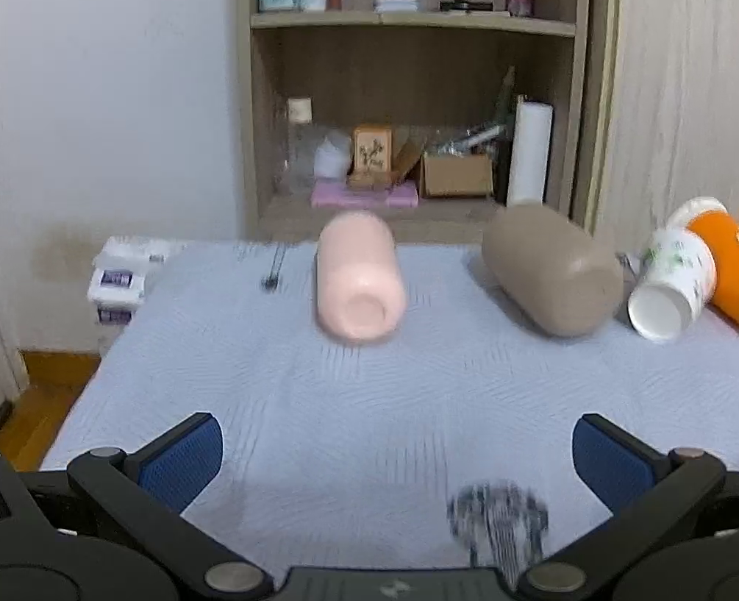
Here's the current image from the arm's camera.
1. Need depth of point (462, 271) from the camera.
48.3 centimetres
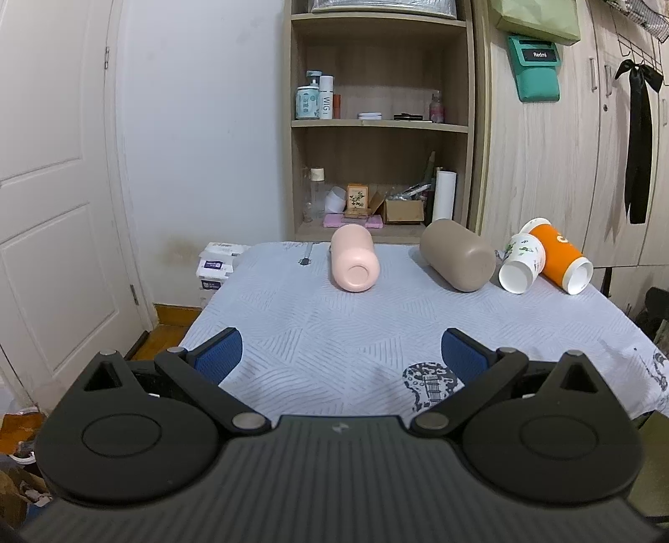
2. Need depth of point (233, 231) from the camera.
123.8 centimetres
